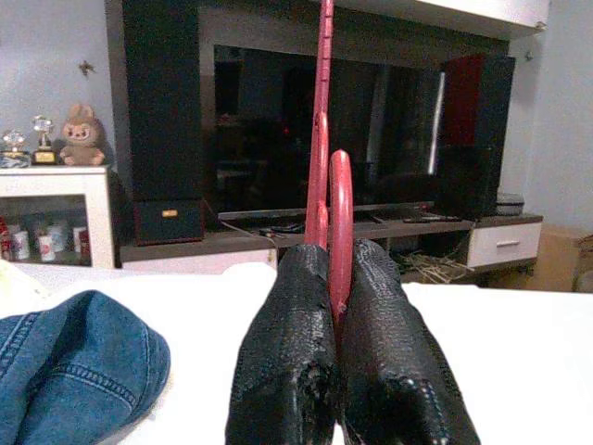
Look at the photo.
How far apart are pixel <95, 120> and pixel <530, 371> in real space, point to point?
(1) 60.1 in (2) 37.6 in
1
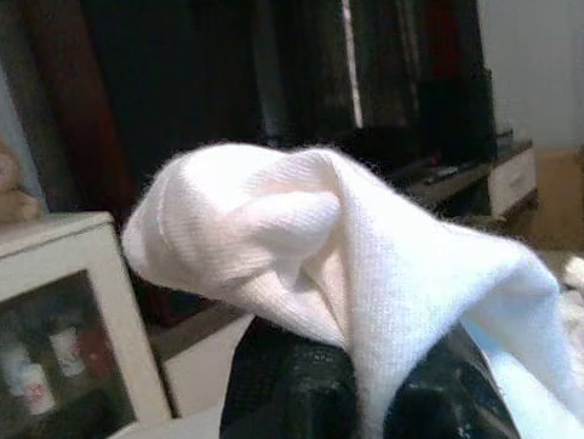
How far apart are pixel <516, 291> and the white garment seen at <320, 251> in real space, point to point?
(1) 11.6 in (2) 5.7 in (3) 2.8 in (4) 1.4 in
4
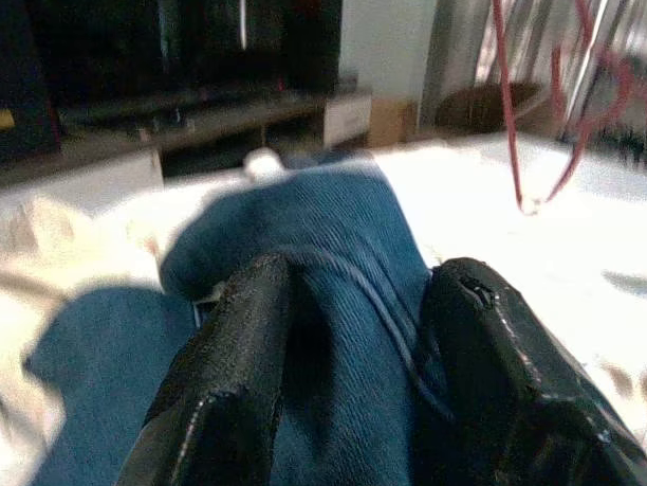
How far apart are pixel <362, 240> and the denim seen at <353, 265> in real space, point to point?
0.3 in
